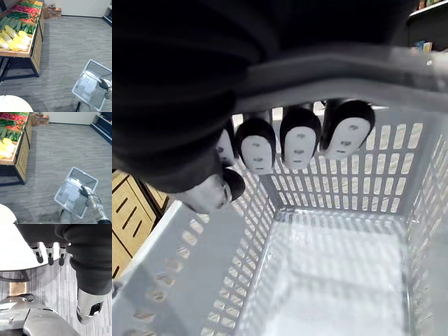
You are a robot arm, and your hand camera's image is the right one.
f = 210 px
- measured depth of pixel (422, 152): 0.240 m
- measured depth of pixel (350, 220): 0.346 m
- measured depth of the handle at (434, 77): 0.059 m
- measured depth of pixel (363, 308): 0.267 m
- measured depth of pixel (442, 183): 0.188 m
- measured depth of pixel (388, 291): 0.272 m
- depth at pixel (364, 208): 0.341 m
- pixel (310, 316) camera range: 0.270 m
